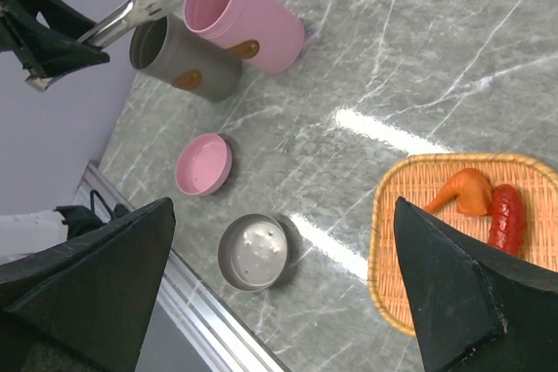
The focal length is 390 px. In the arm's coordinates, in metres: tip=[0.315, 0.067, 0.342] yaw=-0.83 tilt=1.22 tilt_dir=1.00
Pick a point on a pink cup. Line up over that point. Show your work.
Pink cup: pixel (231, 11)
Going straight down, the gripper lands at: (474, 243)
Offset right in the image ≈ -0.228 m
Offset up in the image ≈ 0.293 m
Image right, in the arm's axes = (cos(yaw), sin(yaw)) = (cos(-0.83), sin(-0.83)) = (0.675, -0.738)
Image up, in the arm's axes = (-sin(yaw), cos(yaw)) = (0.738, 0.675)
Move = offset right * image right + offset up * image up = -0.228 * (0.675, -0.738) + 0.293 * (0.738, 0.675) = (0.062, 0.366) m
Goal = tip + move = (0.315, 0.067) + (0.062, 0.366) = (0.377, 0.433) m
Distance to move = sqrt(0.062^2 + 0.366^2) = 0.371 m
Lined up before moving (within 0.02 m)? 0.371 >= 0.02, so no
